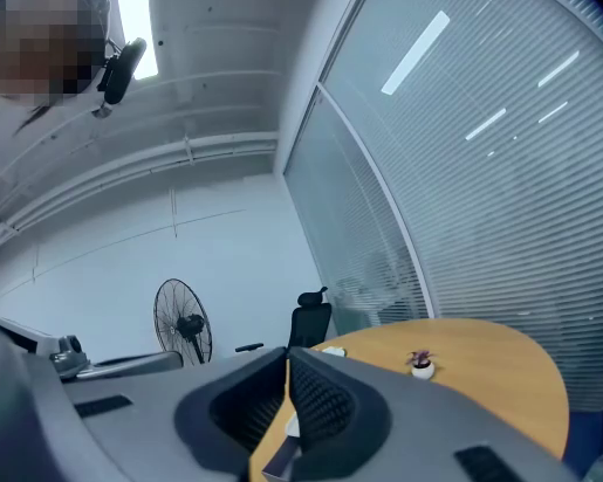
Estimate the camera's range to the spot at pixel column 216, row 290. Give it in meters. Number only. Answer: 1.626
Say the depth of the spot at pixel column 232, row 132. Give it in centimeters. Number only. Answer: 218.6
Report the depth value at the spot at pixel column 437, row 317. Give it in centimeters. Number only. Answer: 69.6
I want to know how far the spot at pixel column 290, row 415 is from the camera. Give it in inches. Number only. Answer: 14.1
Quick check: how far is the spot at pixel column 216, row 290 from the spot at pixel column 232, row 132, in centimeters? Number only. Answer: 210.0
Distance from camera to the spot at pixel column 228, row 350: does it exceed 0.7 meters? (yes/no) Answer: yes
